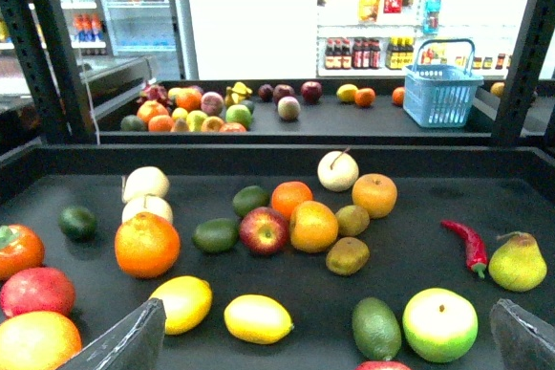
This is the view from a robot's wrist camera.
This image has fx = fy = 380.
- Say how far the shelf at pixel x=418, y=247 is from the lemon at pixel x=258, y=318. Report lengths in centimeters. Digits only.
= 35.3
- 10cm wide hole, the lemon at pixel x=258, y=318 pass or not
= Yep
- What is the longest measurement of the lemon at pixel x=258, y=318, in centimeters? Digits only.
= 8.6
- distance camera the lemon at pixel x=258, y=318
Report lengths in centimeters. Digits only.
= 47.0
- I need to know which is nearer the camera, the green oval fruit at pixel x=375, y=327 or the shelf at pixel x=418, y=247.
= green oval fruit
